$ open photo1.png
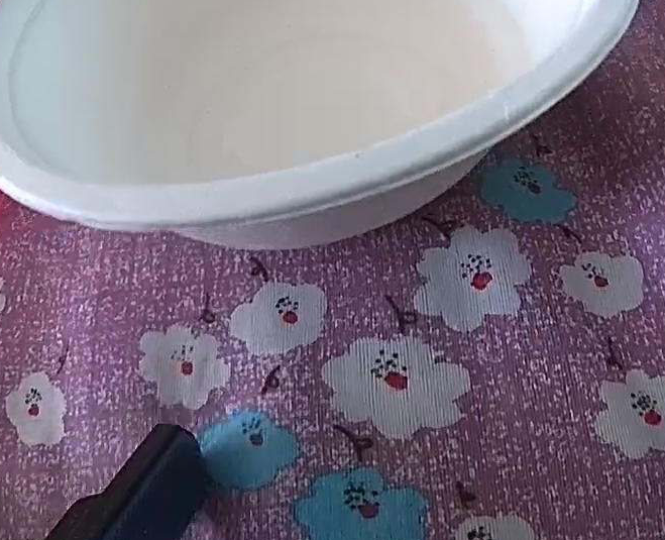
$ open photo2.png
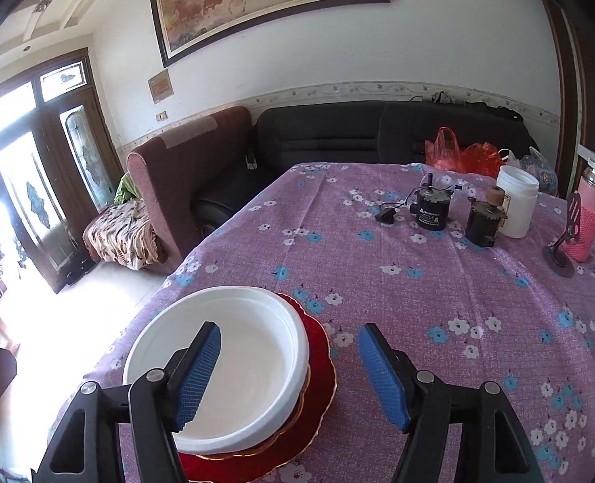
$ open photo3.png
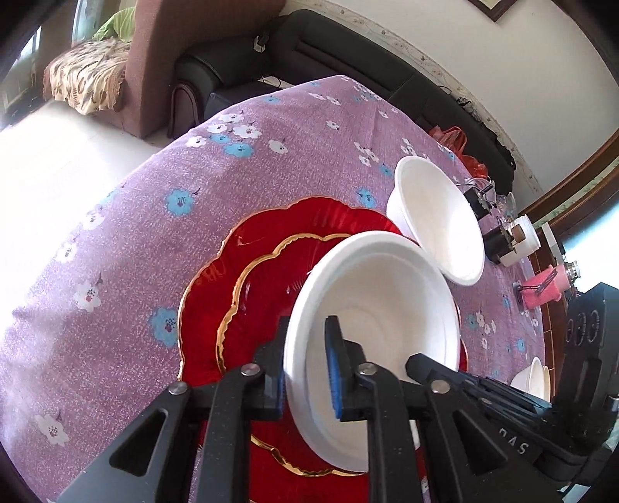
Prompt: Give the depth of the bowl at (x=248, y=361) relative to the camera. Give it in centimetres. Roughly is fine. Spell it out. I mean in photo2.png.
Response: twenty centimetres

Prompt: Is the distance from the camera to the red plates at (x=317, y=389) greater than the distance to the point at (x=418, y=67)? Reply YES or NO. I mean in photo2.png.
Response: NO

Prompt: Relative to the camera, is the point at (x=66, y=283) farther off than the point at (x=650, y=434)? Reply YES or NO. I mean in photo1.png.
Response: YES

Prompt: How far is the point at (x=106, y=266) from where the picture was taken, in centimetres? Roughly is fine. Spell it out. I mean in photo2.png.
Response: one hundred ninety-three centimetres

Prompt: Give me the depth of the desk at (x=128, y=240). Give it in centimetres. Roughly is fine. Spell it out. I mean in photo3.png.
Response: twelve centimetres

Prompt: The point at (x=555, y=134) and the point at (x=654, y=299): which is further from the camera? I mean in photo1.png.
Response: the point at (x=555, y=134)

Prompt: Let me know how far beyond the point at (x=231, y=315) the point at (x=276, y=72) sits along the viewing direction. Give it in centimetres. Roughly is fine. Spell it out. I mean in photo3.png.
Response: ninety-one centimetres

